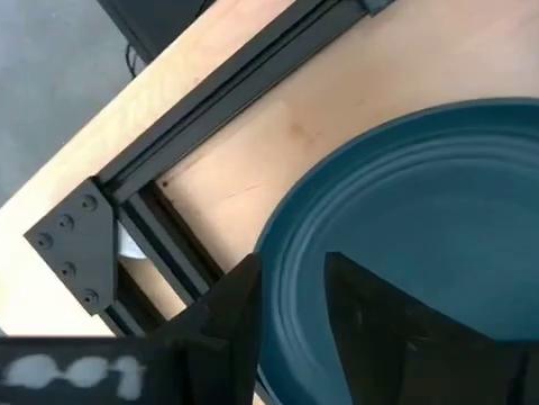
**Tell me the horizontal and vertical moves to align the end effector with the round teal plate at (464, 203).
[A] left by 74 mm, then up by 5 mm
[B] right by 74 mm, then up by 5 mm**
B

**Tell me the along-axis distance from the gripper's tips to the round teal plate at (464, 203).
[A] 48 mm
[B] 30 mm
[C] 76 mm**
A

